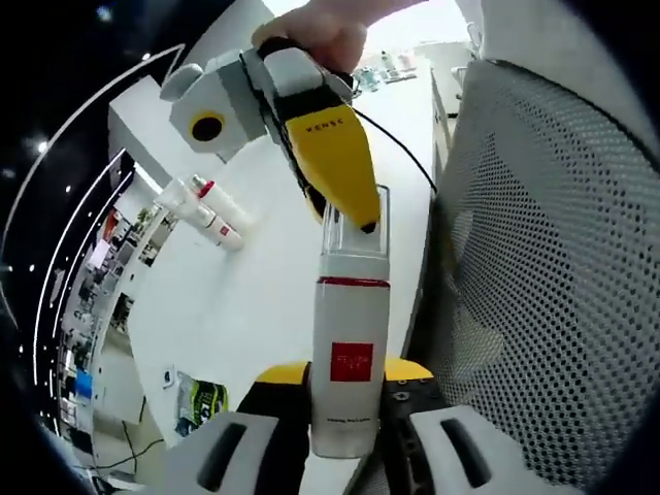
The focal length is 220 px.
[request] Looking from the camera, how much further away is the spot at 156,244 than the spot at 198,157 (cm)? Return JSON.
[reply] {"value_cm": 121.6}
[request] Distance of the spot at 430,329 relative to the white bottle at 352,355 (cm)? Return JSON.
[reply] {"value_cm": 13.3}
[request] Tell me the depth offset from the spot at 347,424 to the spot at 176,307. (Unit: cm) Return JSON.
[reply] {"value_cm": 32.9}
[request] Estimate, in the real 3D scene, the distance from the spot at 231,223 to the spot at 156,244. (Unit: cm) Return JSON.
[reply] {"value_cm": 473.7}
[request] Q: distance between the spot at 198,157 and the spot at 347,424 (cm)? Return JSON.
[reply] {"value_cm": 310.8}
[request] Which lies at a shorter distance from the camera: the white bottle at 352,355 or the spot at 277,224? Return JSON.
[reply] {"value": "white bottle at 352,355"}
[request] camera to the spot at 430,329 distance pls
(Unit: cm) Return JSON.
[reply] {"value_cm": 17.6}
